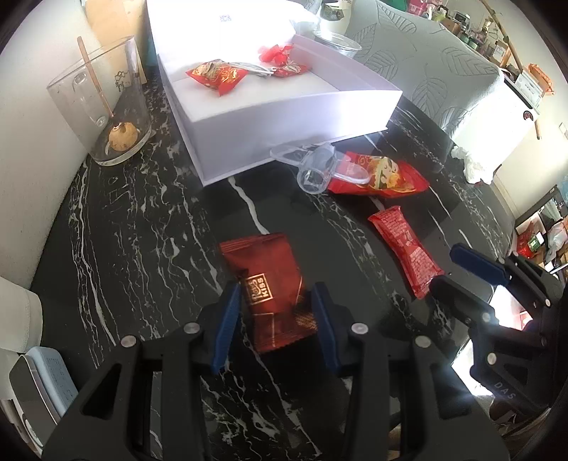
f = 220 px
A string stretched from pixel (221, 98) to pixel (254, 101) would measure 0.040 m.
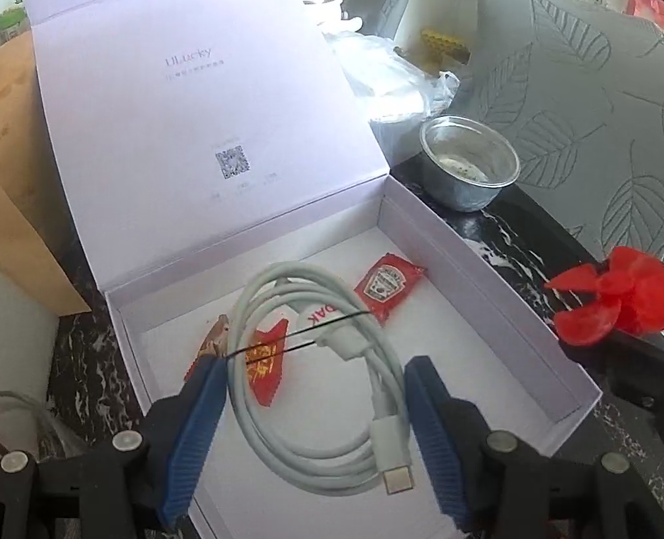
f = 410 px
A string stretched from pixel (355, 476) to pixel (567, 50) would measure 0.532 m.
